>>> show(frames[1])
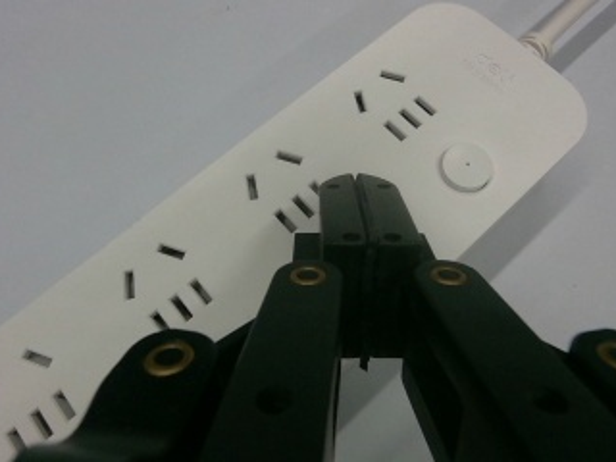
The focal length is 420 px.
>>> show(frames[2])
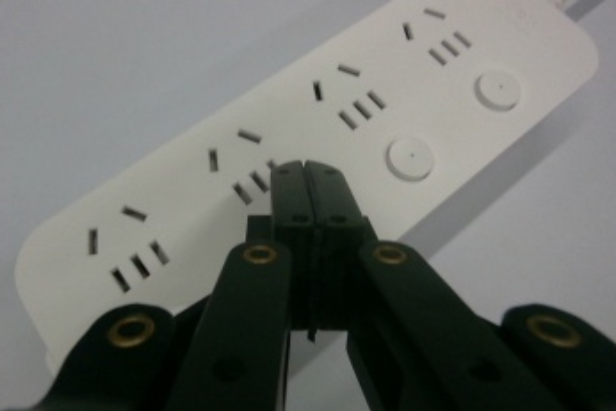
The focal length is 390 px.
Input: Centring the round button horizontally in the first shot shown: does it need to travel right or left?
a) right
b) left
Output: b
